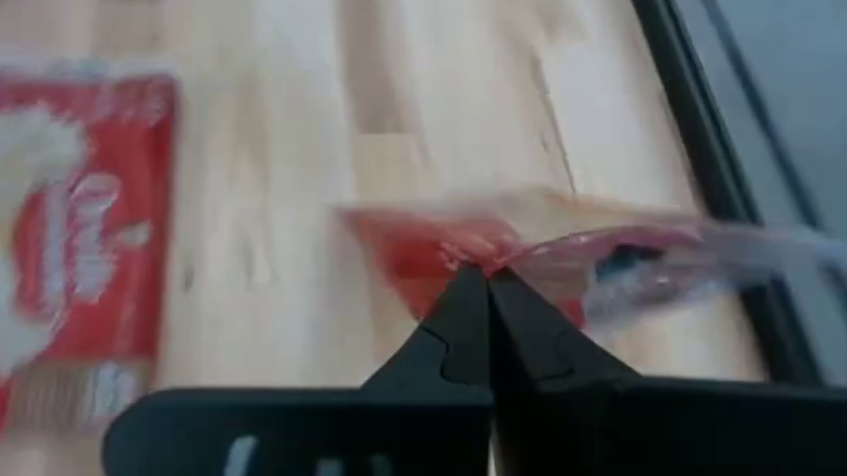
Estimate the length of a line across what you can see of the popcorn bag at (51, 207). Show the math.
True span ≈ 16.2 cm
Opposite edges: (51, 70), (51, 430)
Span in pixels = 430 - 70 = 360 px
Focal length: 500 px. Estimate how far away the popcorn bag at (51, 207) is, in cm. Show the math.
Depth = focal length × true span / span in pixels = 500 × 16.2 / 360 = 22.5 cm
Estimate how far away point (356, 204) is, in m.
0.259
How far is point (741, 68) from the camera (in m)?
1.705
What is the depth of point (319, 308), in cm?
23.4
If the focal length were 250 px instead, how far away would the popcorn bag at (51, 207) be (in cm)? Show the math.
Depth = focal length × true span / span in pixels = 250 × 16.2 / 360 = 11.2 cm
